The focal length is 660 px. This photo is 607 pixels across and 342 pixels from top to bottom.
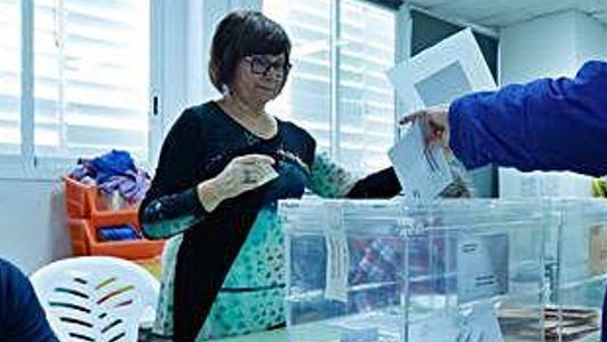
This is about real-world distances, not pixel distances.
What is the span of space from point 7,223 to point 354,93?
7.91 feet

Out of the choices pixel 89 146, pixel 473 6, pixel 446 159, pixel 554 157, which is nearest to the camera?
pixel 554 157

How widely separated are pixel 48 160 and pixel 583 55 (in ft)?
13.1

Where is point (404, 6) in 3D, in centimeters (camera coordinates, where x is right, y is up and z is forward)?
(74, 121, 480)

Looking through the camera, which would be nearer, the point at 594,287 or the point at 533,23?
the point at 594,287

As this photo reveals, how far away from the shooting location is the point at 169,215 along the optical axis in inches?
56.8

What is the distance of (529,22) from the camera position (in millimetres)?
5264

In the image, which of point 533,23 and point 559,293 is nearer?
point 559,293

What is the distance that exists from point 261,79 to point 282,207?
44cm

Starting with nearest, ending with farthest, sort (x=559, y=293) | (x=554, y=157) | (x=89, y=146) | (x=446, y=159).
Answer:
(x=554, y=157), (x=446, y=159), (x=559, y=293), (x=89, y=146)

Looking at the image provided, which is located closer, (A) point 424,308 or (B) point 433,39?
(A) point 424,308

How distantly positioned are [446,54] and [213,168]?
646 mm

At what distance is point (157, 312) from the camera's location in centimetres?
158

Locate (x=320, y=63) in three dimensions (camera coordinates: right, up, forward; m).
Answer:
(0.11, 0.71, 4.33)

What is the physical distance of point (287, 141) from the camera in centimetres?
160

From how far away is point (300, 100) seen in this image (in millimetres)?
4193

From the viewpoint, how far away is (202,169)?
150 cm

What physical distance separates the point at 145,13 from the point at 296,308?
2.64m

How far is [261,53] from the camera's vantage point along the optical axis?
153cm

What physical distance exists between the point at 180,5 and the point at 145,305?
1.81 meters

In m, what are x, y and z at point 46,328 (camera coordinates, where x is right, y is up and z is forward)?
(-0.49, -0.30, 1.31)

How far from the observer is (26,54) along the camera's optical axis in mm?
2995

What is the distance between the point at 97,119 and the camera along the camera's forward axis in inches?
129
